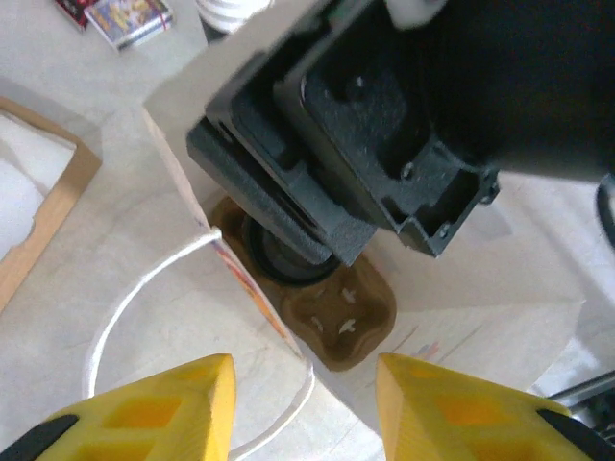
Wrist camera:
> For this image, is the camera closer to the point at (497, 364) or not, when compared with the point at (34, 119)? Yes or no?
yes
> For this image, is the camera closer to the point at (467, 71) or not, when compared with the point at (41, 373)? Yes or no?
yes
> For this image, is the camera closer to the point at (244, 126) or not, when compared with the point at (138, 317)? Yes or no?
yes
> So how far is the point at (244, 126) from the point at (497, 364) in m? Number only.
0.181
